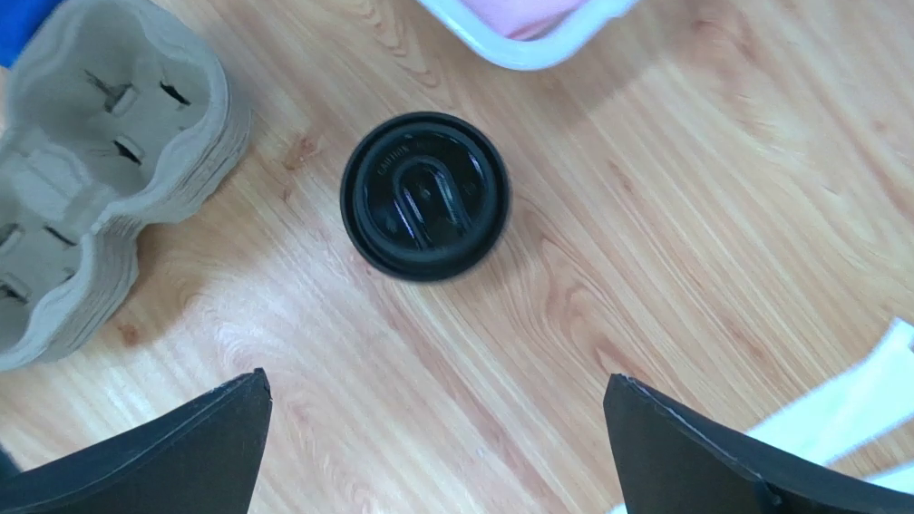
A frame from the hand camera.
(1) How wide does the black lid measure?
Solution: 3.4 inches
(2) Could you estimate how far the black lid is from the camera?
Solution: 11.5 inches
